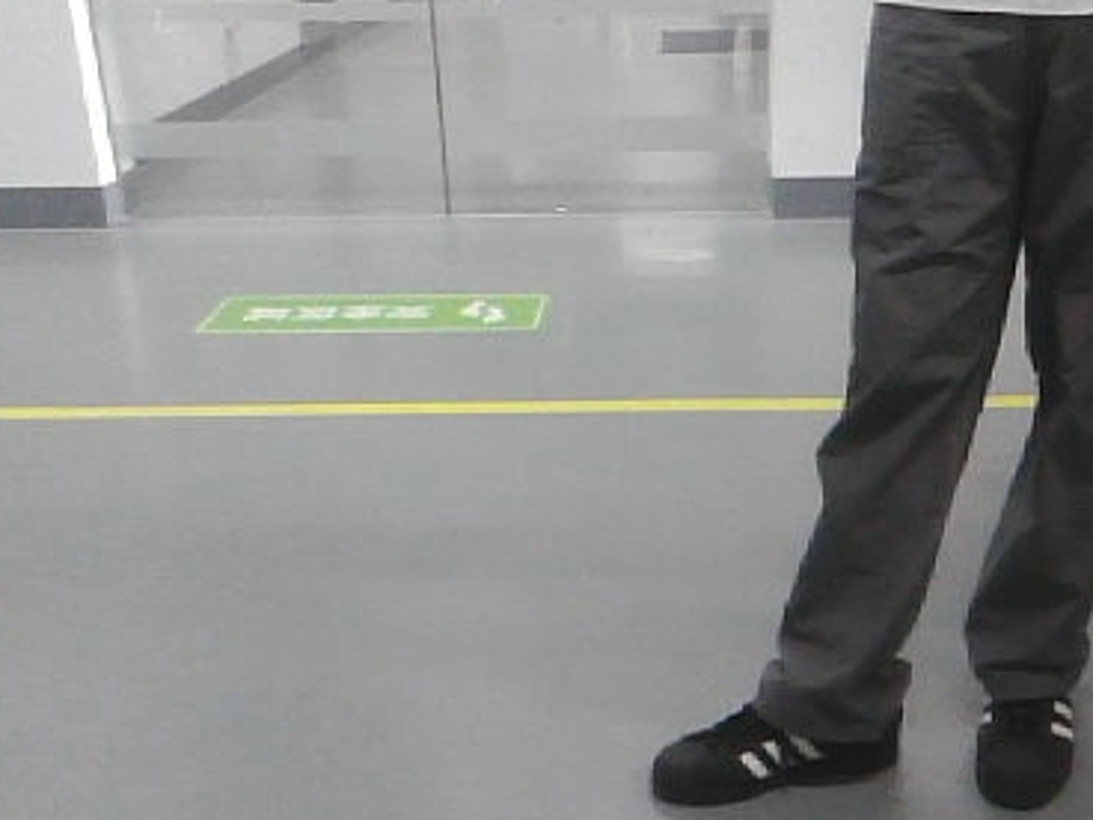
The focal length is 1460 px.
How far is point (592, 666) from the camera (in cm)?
189.4
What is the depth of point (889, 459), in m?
1.546
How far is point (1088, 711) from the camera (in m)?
1.729
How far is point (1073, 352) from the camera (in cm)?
147.2
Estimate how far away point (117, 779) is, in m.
1.687
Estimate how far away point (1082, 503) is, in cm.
156.4
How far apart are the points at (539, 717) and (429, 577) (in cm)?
42.3
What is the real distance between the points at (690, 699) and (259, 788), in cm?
52.2
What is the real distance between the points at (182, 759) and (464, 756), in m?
0.333
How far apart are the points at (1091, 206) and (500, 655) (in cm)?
92.3
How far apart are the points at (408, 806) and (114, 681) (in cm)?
52.3
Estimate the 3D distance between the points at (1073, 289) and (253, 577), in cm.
127.6
